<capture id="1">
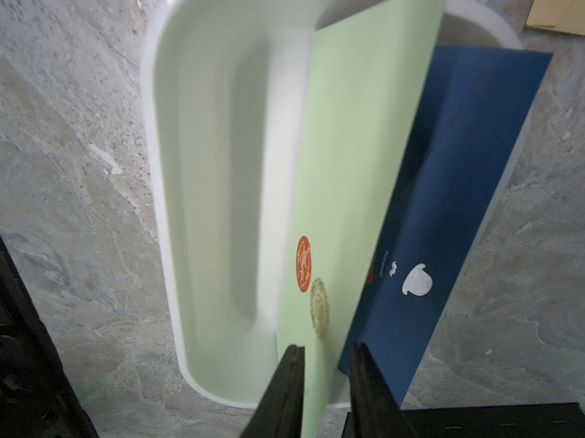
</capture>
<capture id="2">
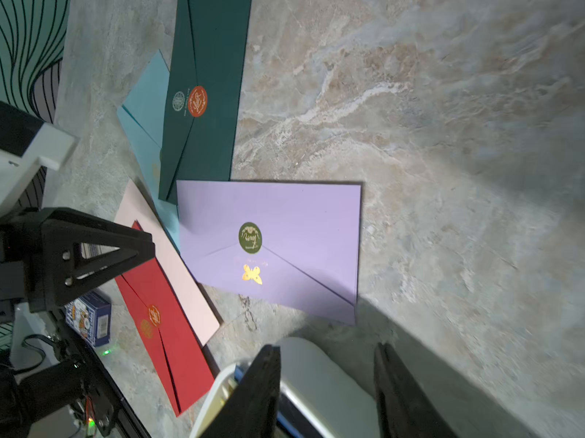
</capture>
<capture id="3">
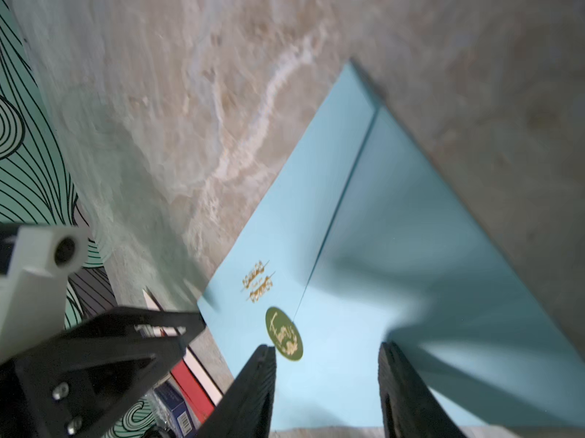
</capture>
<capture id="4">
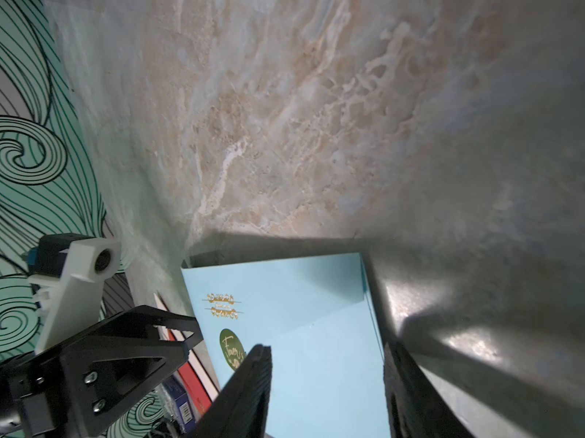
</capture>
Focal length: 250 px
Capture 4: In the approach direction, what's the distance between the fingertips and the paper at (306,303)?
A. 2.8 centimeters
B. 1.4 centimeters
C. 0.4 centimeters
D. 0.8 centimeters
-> A.
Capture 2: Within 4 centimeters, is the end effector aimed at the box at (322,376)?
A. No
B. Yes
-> A.
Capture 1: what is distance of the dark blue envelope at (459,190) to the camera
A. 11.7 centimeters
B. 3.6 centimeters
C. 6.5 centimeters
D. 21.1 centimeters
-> A.
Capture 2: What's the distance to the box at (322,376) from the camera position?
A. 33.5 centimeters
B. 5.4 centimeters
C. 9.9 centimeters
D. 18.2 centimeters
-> D.
